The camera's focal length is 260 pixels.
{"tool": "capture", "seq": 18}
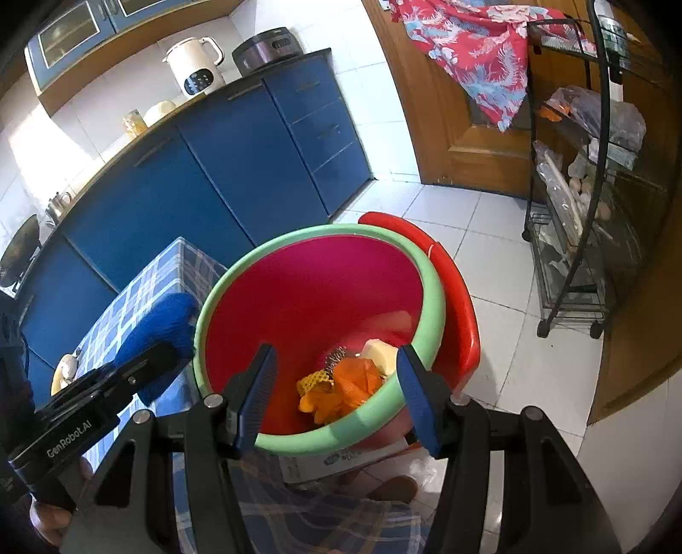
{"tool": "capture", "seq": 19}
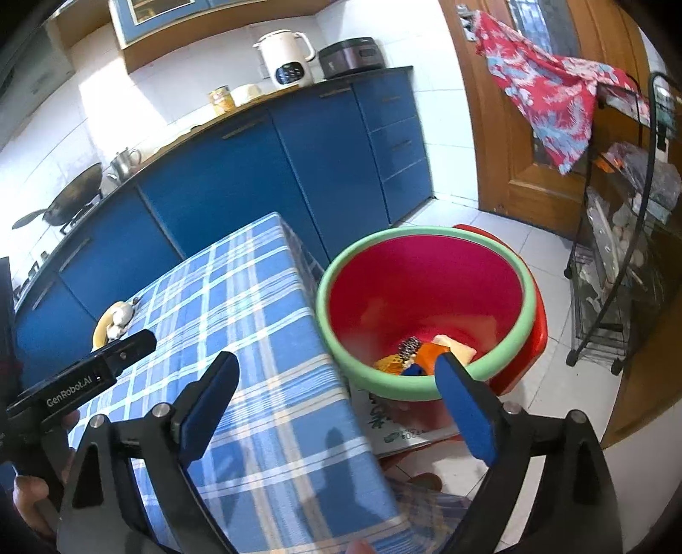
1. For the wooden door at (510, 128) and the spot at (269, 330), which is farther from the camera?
the wooden door at (510, 128)
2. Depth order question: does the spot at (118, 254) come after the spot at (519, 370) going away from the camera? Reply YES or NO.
YES
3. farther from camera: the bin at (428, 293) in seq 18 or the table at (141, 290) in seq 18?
the table
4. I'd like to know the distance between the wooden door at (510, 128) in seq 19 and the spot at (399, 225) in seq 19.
approximately 75.8 centimeters
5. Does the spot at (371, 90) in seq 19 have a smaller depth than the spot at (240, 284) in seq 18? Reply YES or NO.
NO
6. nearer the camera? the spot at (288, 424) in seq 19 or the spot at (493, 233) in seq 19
the spot at (288, 424) in seq 19
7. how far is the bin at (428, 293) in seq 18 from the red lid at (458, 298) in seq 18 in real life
approximately 7.4 centimeters
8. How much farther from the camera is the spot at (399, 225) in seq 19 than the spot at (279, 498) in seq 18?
110.4 centimeters
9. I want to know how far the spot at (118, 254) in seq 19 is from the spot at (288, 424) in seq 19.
approximately 74.4 centimeters
